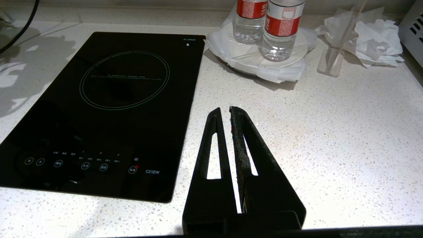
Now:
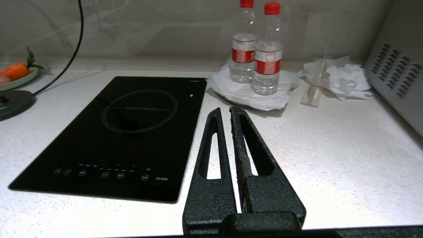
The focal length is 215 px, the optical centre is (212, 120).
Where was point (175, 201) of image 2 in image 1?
[170, 200]
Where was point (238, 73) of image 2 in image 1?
[243, 31]
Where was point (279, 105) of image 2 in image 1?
[293, 77]
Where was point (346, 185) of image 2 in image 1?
[368, 181]
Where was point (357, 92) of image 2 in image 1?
[387, 57]
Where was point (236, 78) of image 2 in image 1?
[241, 38]
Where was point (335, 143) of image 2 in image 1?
[357, 126]
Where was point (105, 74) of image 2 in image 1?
[82, 29]
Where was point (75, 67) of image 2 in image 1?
[44, 19]
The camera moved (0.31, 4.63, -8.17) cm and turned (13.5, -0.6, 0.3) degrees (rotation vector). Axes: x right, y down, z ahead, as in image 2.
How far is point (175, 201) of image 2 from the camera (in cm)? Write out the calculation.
In image 1: (170, 200)
Lens distortion: small
Without the rotation = (170, 200) rotated by (-13.5, 0.6, -0.3) degrees = (168, 265)
Shift in y = 265 - 201 = 64 px
Pixels from centre = 265 - 120 = 145 px
Depth = (focal length · move down - pixels from centre · move ahead) / shift = (215 · 4.63 - 145 · (-8.17)) / 64 = (995.45 - (-1184.65)) / 64 = 2180.1 / 64 = 34.1 cm
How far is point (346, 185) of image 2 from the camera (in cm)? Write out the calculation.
In image 1: (368, 181)
Lens distortion: small
Without the rotation = (368, 181) rotated by (-13.5, 0.6, -0.3) degrees = (388, 241)
Shift in y = 241 - 185 = 56 px
Pixels from centre = 241 - 120 = 121 px
Depth = (focal length · move down - pixels from centre · move ahead) / shift = (215 · 4.63 - 121 · (-8.17)) / 56 = (995.45 - (-988.57)) / 56 = 1984.02 / 56 = 35.4 cm
